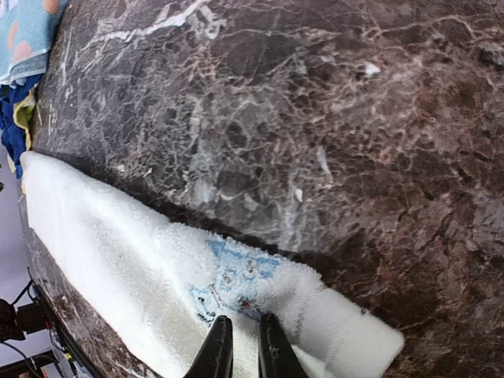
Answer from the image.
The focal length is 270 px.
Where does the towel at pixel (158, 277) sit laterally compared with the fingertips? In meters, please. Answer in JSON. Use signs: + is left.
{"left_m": 0.043}
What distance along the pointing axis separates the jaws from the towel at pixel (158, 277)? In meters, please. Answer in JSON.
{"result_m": 0.031}
